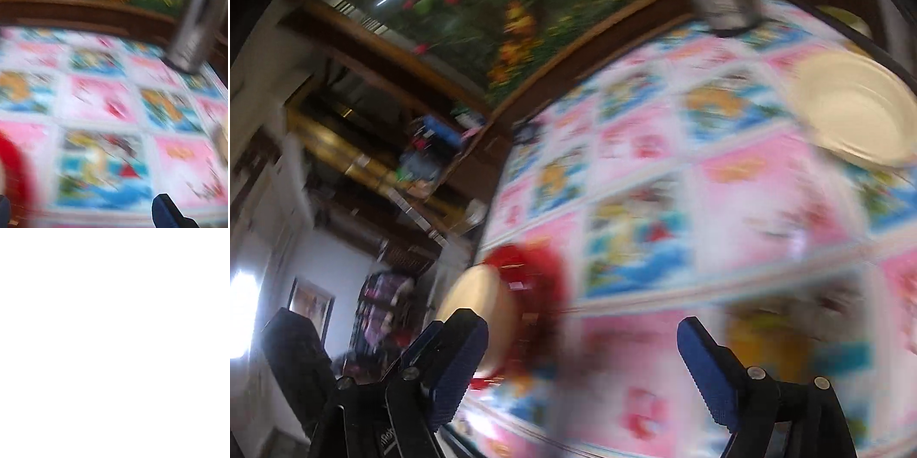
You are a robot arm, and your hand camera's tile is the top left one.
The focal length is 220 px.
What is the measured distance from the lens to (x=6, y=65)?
0.42 metres

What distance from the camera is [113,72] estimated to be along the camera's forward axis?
0.48 m

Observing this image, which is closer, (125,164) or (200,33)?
(125,164)

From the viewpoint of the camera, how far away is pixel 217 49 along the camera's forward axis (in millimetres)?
1360

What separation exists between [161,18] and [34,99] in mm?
1170

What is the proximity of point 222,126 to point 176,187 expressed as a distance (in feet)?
0.49

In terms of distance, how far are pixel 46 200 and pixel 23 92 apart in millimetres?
211

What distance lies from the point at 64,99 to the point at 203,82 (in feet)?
1.36

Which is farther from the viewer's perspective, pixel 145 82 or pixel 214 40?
pixel 214 40

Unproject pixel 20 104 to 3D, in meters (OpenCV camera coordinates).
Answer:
(-0.152, -0.018, 0.332)

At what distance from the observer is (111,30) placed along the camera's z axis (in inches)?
50.71

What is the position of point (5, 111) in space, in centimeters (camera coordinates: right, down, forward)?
(-17.0, -0.6, 31.2)

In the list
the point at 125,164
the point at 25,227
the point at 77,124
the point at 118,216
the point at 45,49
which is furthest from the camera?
the point at 45,49

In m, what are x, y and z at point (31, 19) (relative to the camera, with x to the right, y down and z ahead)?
(-0.474, -0.585, 1.153)

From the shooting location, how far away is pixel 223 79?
0.65 metres

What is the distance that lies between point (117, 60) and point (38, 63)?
7.61 inches

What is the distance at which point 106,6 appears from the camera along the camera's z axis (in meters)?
1.17

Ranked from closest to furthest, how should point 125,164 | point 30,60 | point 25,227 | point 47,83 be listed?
1. point 25,227
2. point 125,164
3. point 47,83
4. point 30,60

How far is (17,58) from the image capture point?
1.460 feet

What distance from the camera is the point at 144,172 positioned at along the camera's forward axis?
0.957ft

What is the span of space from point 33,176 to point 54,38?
437mm

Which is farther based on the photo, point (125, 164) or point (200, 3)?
point (200, 3)

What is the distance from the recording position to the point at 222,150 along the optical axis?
35.3 cm
